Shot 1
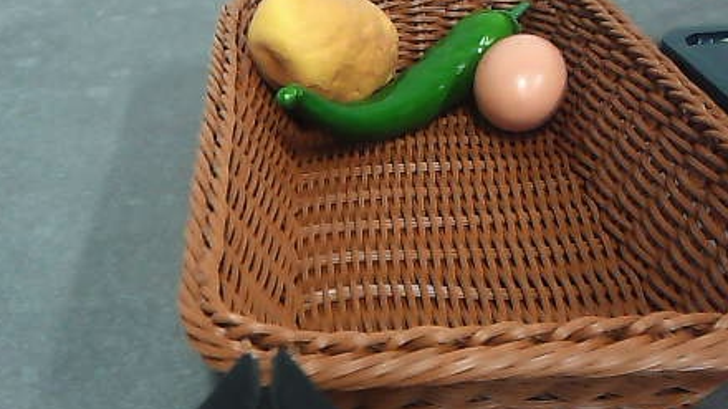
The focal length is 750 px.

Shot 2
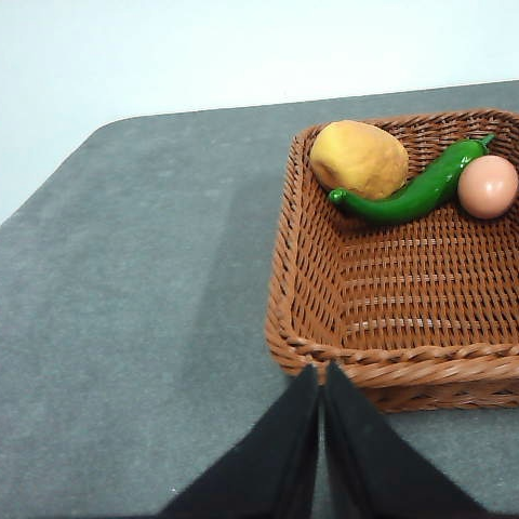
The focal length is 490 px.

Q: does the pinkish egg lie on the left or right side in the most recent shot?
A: Right
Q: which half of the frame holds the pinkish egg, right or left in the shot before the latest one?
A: Right
